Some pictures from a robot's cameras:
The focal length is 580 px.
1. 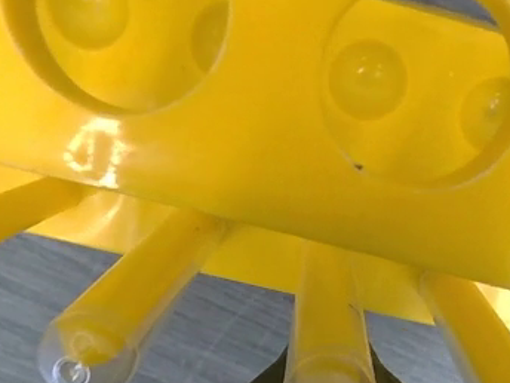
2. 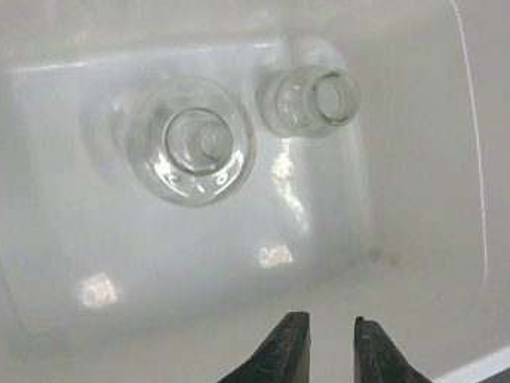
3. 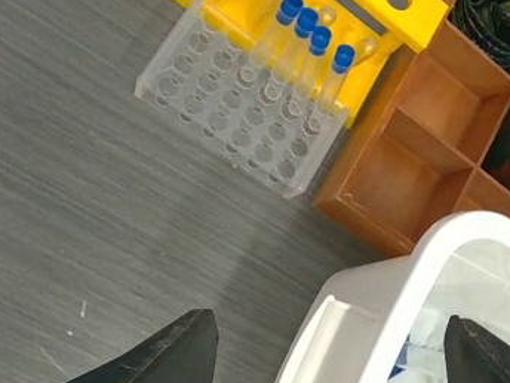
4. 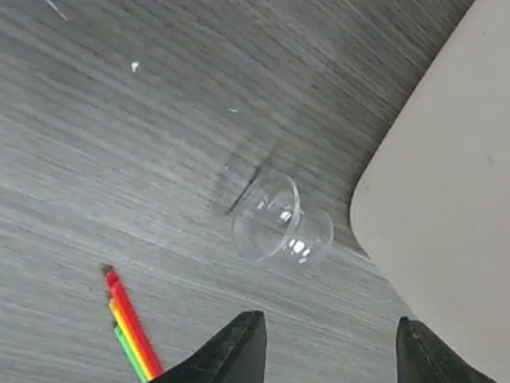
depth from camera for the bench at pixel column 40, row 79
18.8 centimeters
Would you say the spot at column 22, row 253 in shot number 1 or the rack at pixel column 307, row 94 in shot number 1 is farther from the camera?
the spot at column 22, row 253 in shot number 1
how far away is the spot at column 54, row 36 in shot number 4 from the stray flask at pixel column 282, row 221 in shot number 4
10.8 centimeters
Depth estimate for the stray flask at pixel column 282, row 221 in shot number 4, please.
24.3 centimeters
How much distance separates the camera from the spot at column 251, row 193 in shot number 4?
23.2 centimeters
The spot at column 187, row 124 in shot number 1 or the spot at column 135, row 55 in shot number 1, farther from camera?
the spot at column 135, row 55 in shot number 1
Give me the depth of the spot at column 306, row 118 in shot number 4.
22.5 centimeters
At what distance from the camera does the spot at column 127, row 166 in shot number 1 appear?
7.2 centimeters
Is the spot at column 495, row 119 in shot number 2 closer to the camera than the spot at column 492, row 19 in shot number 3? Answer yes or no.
yes
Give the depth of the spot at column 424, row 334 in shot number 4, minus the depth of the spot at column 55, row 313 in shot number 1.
-4.7 centimeters
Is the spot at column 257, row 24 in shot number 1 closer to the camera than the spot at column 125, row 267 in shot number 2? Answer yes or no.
yes
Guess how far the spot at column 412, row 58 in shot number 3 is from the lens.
44.0 centimeters
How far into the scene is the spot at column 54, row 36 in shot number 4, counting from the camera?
18.4 centimeters
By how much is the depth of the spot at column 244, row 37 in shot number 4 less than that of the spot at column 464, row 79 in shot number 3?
29.2 centimeters
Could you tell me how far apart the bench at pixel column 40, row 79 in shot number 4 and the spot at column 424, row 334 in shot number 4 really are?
13.6 centimeters
